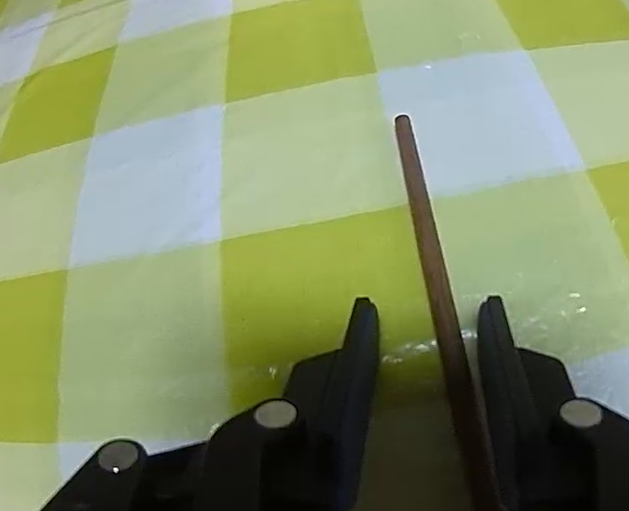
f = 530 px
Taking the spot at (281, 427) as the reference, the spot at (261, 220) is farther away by 3.0 inches.
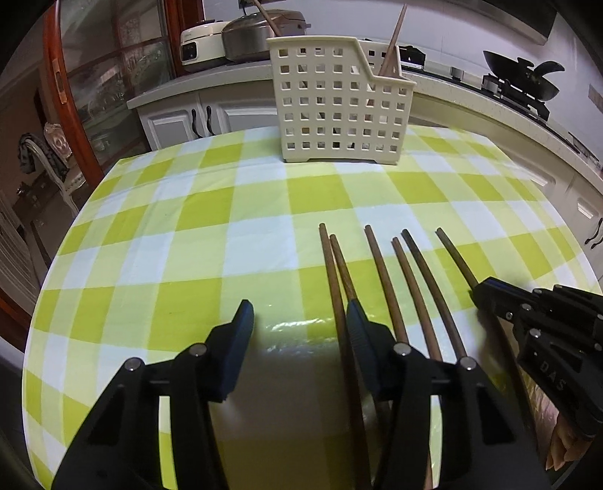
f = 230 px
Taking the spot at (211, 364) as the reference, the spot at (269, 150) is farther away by 8.5 inches.
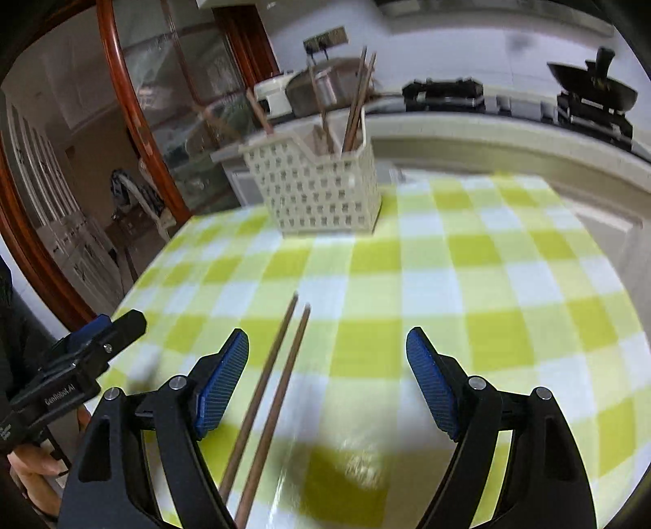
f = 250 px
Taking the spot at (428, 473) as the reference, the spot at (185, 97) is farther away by 30.7 inches.
